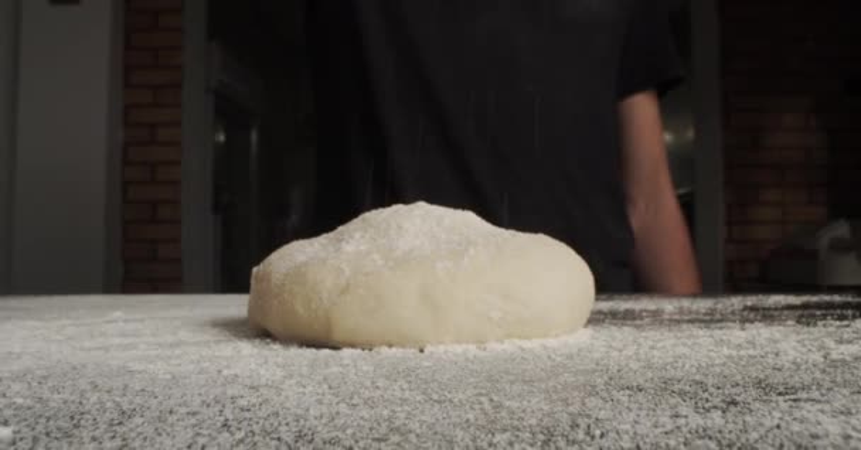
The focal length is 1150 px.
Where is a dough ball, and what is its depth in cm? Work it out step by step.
Position in the image: (421, 282)
Edge pixels: (251, 287), (594, 282)
Apparent span = √((594 - 251)² + (287 - 282)²) = 343 px
Actual span ≈ 23.0 cm
Distance from the camera = focal length · actual span / apparent span = 1150 · 23.0 / 343 = 77.1 cm
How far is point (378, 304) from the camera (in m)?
0.746
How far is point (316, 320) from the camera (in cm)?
75.1
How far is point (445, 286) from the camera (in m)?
0.756
